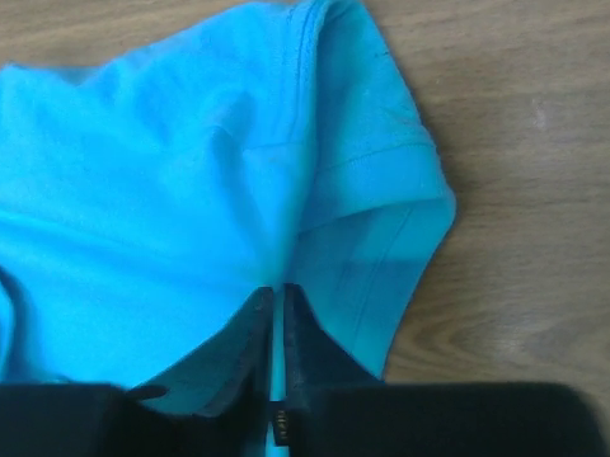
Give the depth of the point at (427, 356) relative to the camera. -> 0.170 m
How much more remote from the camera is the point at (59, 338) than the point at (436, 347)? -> 0.032 m
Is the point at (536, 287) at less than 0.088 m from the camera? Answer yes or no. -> No
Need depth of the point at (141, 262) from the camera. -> 0.179 m
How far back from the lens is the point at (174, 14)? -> 0.173 m
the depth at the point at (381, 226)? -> 0.162 m
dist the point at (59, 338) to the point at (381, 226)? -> 0.138 m
